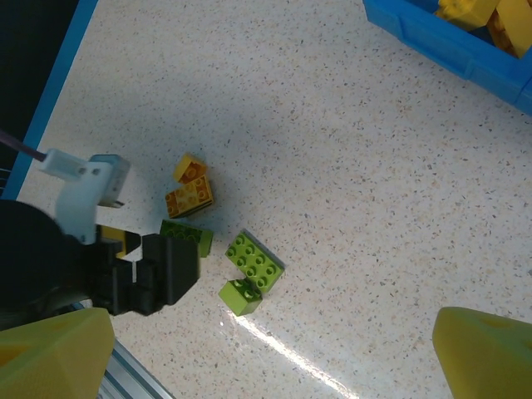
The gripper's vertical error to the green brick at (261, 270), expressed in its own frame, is 0.141 meters down.
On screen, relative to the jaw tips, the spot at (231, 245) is higher.
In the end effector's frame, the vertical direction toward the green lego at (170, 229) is down.
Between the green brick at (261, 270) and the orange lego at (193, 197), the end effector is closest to the green brick.
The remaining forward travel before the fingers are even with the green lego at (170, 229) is 0.263 meters.
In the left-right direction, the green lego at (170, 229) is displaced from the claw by 0.117 meters to the left.
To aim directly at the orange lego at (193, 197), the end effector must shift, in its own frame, down.
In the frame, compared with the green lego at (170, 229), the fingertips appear lower.
